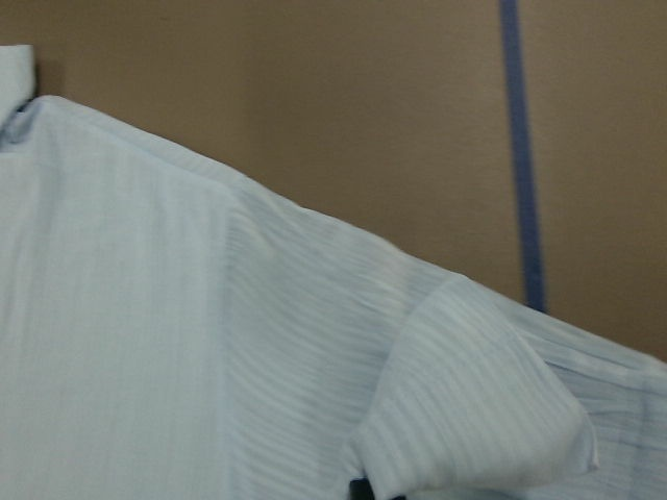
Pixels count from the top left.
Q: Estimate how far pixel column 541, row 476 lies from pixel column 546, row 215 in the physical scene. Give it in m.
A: 0.13 meters
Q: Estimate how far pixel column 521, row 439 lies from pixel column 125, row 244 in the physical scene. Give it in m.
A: 0.23 meters
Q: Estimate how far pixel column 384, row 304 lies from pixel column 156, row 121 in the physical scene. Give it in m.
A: 0.18 meters
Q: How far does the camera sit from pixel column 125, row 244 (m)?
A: 0.29 meters
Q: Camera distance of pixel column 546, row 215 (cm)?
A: 24 centimeters
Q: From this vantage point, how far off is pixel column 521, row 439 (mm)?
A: 174 millimeters
